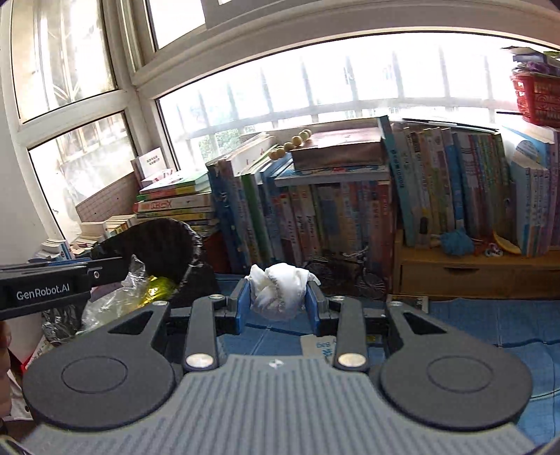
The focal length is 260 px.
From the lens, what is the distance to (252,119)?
0.751 metres

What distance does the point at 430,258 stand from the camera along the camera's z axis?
16.22 inches

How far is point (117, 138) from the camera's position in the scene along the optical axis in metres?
0.736

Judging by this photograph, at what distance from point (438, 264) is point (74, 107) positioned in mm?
996

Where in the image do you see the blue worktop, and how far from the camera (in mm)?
[490,321], 326 mm

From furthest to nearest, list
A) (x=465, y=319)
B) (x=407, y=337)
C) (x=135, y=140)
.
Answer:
(x=135, y=140) → (x=465, y=319) → (x=407, y=337)

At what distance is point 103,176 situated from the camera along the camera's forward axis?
0.701 metres

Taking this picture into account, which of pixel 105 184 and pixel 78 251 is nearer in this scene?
pixel 78 251

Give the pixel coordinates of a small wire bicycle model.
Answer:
(354, 269)

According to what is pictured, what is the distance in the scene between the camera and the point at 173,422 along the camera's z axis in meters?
0.035

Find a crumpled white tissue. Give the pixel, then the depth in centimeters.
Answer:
[280,290], 12.7 centimeters

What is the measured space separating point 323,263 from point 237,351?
0.797 ft

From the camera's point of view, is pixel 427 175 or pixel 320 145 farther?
pixel 320 145

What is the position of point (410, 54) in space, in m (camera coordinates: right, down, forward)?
(0.325, -0.409, 0.475)

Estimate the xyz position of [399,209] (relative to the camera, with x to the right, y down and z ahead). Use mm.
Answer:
(225, -24, 440)

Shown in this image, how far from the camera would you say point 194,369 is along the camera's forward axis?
53mm

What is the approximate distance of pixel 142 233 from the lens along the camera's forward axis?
1.405 ft

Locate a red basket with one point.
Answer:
(535, 98)

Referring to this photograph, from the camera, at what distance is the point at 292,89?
65.6cm

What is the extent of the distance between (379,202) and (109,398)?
1.491 ft

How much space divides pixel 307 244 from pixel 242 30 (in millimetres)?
527
